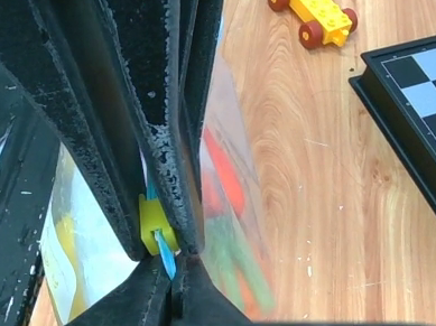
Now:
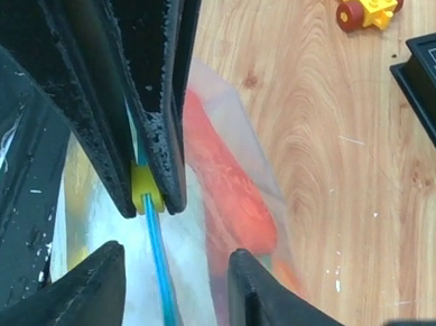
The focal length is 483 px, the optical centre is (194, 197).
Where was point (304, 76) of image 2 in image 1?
[272, 88]
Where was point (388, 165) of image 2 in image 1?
[350, 164]
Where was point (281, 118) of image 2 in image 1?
[253, 124]
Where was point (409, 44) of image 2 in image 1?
[364, 57]
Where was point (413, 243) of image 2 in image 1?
[375, 232]
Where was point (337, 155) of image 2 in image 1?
[304, 156]
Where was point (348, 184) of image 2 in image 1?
[315, 181]
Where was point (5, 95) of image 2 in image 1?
out of view
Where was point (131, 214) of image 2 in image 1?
moved
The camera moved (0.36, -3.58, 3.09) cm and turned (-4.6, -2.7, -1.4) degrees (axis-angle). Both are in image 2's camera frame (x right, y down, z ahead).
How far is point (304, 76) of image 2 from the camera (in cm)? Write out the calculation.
Same point in image 1: (272, 88)
Lens distortion: small
Without the rotation = (272, 88) rotated by (4.6, 2.7, 1.4) degrees = (301, 48)
Disparity in y = 48 - 76 = -28 px
Pixels from centre = 48 - 197 = -149 px
Depth = (focal length * move down - pixels from centre * move ahead) / disparity = (483 * (-3.58) - (-149) * 3.09) / (-28) = (-1729.14 - (-460.41)) / (-28) = -1268.73 / (-28) = 45.3 cm
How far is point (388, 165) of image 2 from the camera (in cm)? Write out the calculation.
Same point in image 1: (350, 164)
Lens distortion: small
Without the rotation = (350, 164) rotated by (4.6, 2.7, 1.4) degrees = (378, 128)
Disparity in y = 128 - 165 = -37 px
Pixels from centre = 128 - 197 = -69 px
Depth = (focal length * move down - pixels from centre * move ahead) / disparity = (483 * (-3.58) - (-69) * 3.09) / (-37) = (-1729.14 - (-213.21)) / (-37) = -1515.93 / (-37) = 41.0 cm
